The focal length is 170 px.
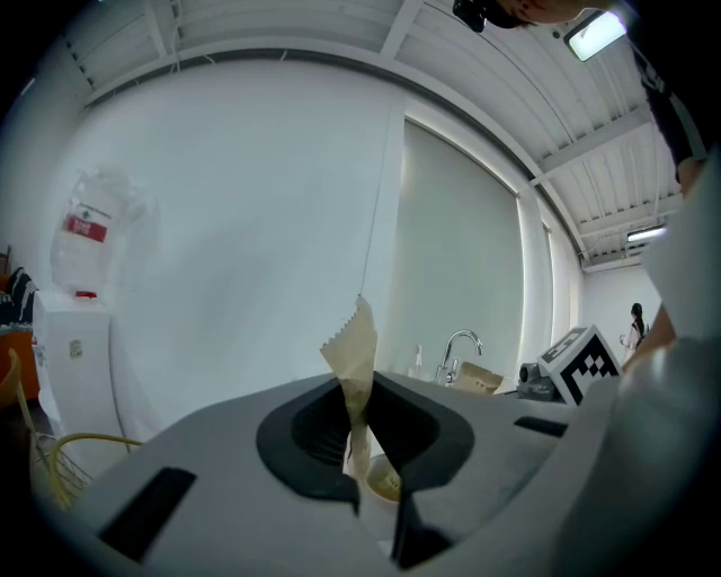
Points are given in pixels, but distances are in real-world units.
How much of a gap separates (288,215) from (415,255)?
635 millimetres

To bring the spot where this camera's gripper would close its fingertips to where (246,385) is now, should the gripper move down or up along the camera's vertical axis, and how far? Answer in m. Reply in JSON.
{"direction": "down", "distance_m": 0.248}

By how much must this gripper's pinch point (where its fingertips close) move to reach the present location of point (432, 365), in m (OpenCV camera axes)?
(0.382, 0.353, 0.721)

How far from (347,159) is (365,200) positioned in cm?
22.0

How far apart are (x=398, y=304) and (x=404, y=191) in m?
0.668

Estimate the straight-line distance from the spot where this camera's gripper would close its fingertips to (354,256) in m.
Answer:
0.501

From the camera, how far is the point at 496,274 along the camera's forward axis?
42.94 inches

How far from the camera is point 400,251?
838 mm

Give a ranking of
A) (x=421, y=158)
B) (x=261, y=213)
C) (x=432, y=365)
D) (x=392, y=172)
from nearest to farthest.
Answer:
(x=261, y=213) → (x=392, y=172) → (x=432, y=365) → (x=421, y=158)

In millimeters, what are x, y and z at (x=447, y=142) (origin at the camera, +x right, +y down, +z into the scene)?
(789, -1325, 1133)

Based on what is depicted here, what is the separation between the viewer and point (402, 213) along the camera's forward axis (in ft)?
2.856

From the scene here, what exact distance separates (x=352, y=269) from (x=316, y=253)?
133 millimetres

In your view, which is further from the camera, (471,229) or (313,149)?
(471,229)

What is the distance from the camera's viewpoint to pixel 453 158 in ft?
3.681

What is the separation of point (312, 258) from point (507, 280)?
4.911 feet

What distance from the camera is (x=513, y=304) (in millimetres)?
1140

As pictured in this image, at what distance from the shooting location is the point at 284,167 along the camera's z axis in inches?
21.28

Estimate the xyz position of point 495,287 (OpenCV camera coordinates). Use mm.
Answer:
(1007, -18, 1069)

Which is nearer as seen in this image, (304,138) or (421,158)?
(304,138)

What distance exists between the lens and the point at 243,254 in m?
0.477

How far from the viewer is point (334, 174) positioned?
594 millimetres

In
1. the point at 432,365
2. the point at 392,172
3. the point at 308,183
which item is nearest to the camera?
the point at 308,183

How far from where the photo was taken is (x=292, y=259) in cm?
51.9

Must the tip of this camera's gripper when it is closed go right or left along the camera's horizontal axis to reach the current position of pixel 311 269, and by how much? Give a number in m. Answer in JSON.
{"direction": "left", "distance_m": 0.163}

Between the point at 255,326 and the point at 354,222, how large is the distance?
19.06 inches

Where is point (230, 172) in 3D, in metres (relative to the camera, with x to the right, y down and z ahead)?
(-0.494, -0.449, 0.479)

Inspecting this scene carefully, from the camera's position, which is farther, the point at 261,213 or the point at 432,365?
the point at 432,365
